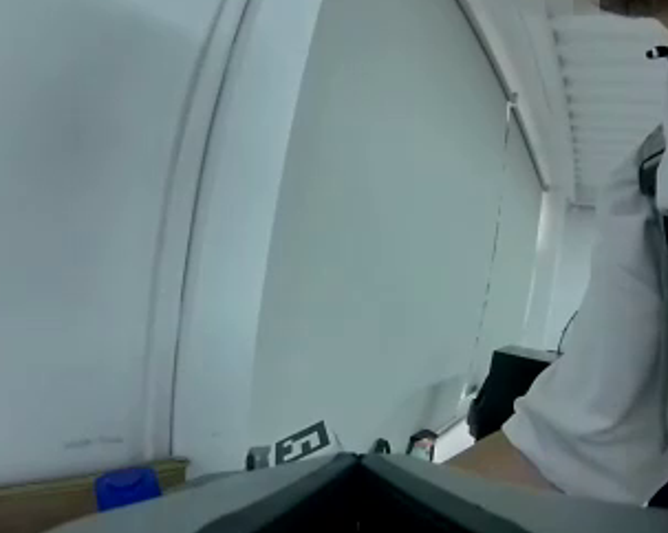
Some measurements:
- distance camera to the spot at pixel (428, 342) (feet): 4.3
- the spot at pixel (541, 80) → the spot at pixel (483, 47) length (feet): 1.9
- the spot at pixel (512, 287) camera distance (feet): 7.7
- the spot at pixel (267, 80)-to-spot at pixel (541, 80) depth gap (feet): 4.5
